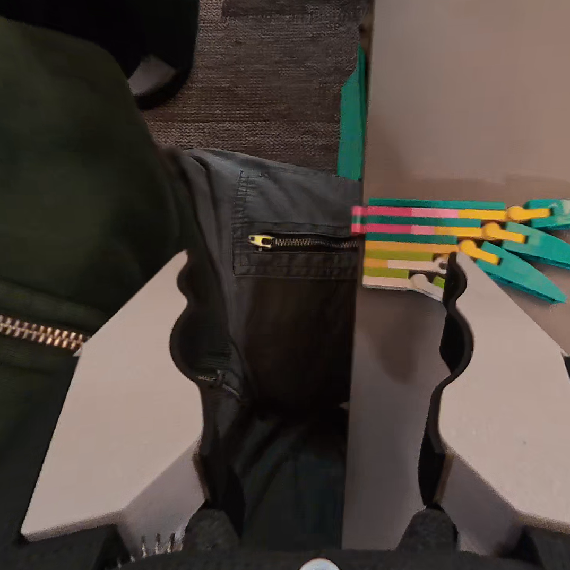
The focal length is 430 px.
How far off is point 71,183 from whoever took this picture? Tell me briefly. 0.175 m.
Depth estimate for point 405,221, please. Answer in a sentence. The camera is 0.151 m from point 405,221.
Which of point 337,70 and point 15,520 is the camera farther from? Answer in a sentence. Point 337,70 is the farther one.
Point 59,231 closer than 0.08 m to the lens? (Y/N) N
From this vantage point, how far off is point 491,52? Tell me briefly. Approximately 0.162 m.
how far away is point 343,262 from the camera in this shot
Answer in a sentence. I'd say 0.290 m.
